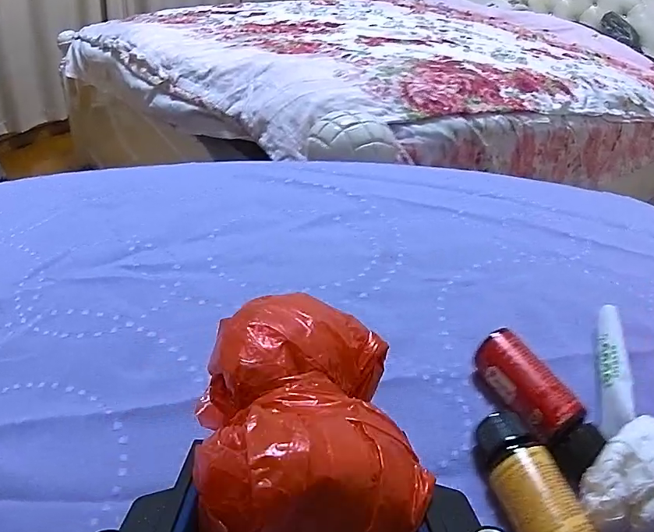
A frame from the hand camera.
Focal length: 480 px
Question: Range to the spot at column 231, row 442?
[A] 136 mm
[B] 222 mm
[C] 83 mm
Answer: C

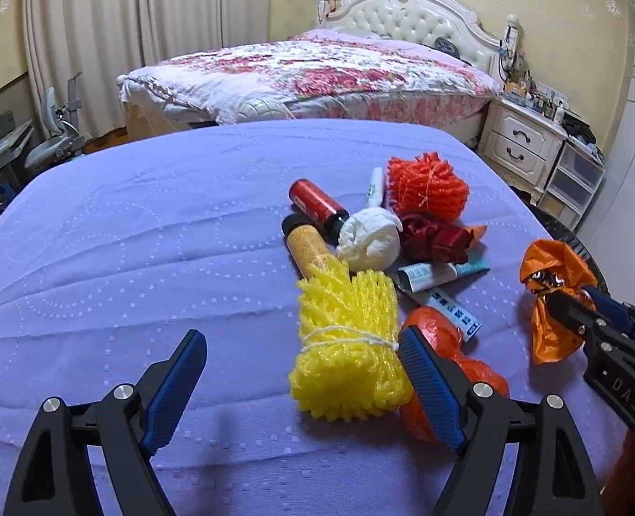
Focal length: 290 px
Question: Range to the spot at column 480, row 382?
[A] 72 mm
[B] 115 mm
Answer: A

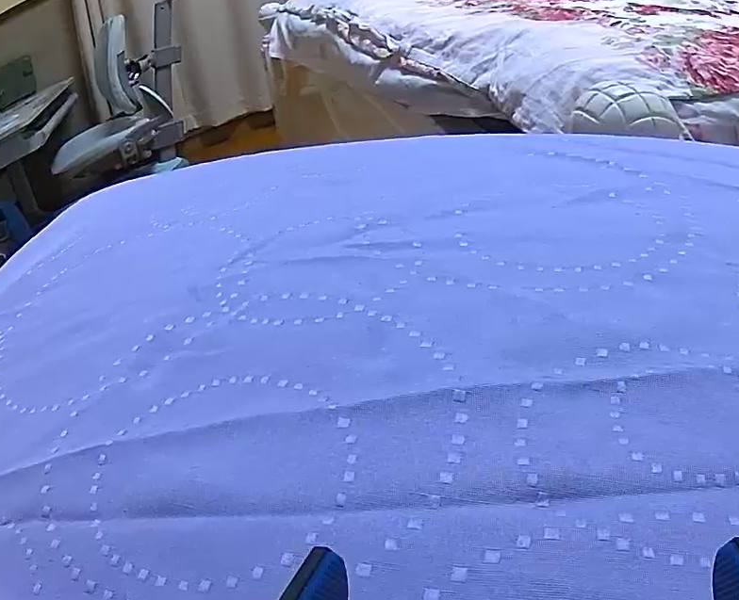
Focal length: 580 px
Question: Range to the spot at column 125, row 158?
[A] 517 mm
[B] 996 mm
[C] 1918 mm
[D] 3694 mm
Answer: C

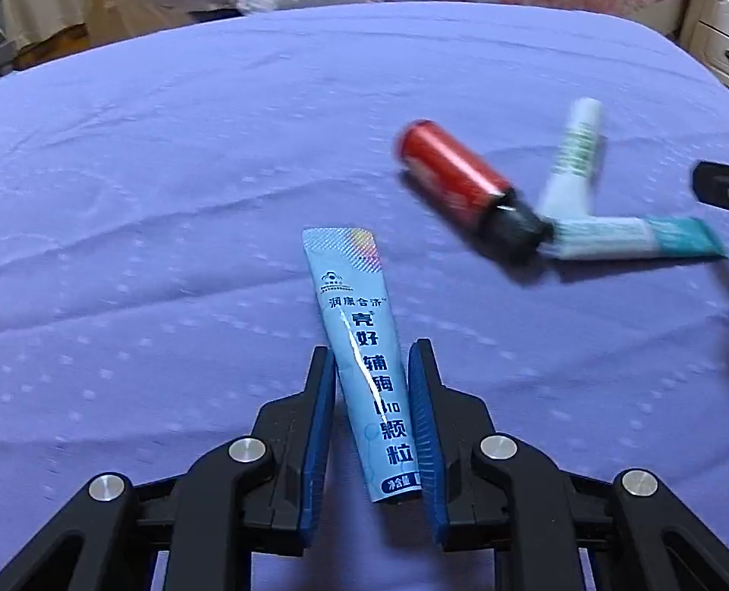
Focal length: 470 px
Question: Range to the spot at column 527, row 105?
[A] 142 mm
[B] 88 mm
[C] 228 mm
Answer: C

